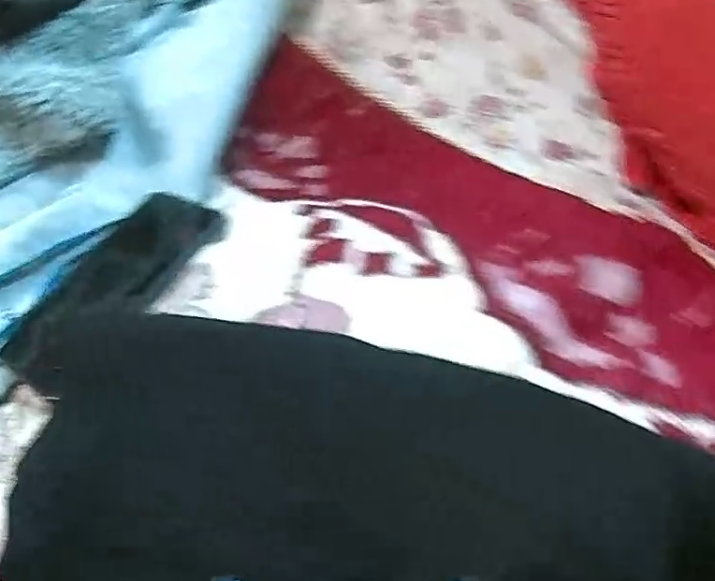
By how much does the camera's distance to point (389, 172) exceed its distance to point (469, 525) in centimeters? A rough figure will do.
Answer: around 22 centimetres
Could you estimate how far point (365, 399) is from the camera in centimeters? A rough figure will do.
Answer: around 20 centimetres
please estimate depth for point (525, 442)
(in centimeters) A rough figure will do.
Answer: around 18 centimetres
What's the distance from my viewpoint to point (425, 536) in centimeters? A rough figure will do.
Answer: around 16 centimetres
closest to cam between point (676, 29) and point (255, 528)?
Answer: point (255, 528)
Could you tell me how far apart point (676, 29) and point (469, 525) really are in centimeters? A rough figure will do.
Answer: around 30 centimetres
